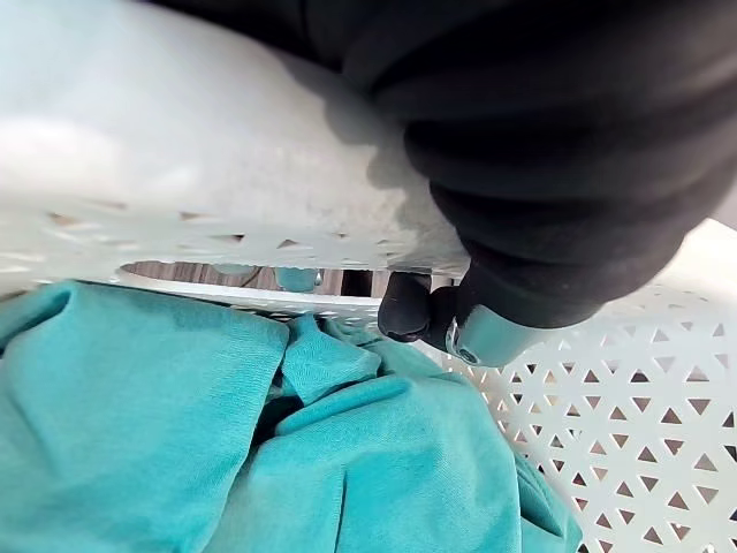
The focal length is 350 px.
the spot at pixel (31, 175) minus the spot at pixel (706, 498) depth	-0.099 metres.
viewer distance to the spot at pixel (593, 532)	0.175 metres.
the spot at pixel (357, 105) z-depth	0.064 metres.
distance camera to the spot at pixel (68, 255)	0.092 metres.
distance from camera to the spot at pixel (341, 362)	0.143 metres.
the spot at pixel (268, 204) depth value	0.063 metres.
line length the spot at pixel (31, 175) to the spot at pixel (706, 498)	0.245 metres.
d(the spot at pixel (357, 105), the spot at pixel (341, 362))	0.102 metres.
